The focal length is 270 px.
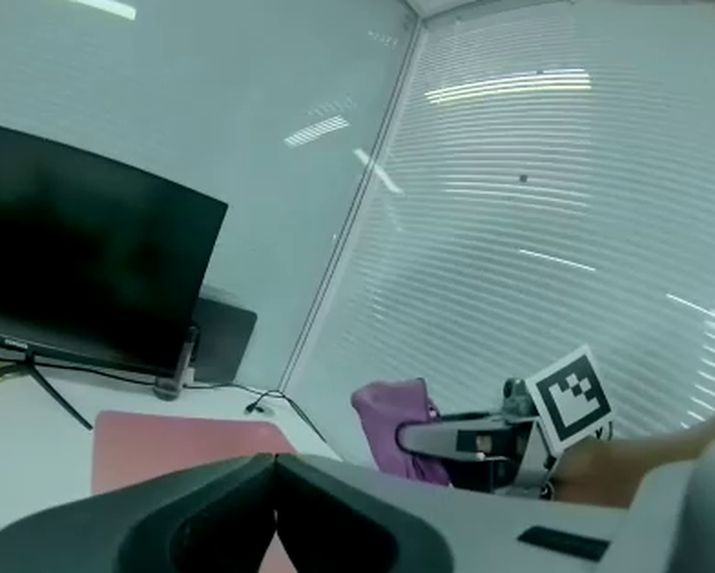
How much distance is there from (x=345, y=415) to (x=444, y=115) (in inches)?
38.18

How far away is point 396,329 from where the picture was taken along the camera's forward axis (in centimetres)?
75.2

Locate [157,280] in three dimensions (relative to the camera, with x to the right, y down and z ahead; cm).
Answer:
(-34.7, -2.0, 40.2)

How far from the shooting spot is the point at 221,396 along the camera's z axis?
2.138 feet

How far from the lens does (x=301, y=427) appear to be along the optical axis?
0.70m

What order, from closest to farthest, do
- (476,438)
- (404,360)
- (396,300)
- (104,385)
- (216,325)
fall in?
1. (476,438)
2. (104,385)
3. (216,325)
4. (404,360)
5. (396,300)

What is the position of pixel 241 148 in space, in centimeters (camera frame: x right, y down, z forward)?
(-28.1, -37.1, 64.7)

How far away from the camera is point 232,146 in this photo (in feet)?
2.06

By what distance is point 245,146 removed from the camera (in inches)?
25.71

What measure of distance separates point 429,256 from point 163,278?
0.64 m

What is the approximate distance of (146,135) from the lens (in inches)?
18.69

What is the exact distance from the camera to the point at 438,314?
0.69 m

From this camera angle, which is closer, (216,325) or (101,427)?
(101,427)

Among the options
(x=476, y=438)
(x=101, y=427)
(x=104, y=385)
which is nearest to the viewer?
(x=476, y=438)

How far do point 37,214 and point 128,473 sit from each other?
1.491 ft

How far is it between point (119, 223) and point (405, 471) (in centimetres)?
53.8

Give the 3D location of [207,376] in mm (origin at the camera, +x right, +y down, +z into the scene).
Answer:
(-408, 250, 654)

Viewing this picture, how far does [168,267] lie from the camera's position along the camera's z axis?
0.41m

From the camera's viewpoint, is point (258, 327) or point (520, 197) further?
point (258, 327)

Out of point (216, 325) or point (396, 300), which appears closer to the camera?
point (216, 325)

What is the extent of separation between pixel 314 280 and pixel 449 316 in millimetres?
441

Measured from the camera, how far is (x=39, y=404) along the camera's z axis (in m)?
0.25

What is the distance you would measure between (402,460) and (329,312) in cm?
70.3
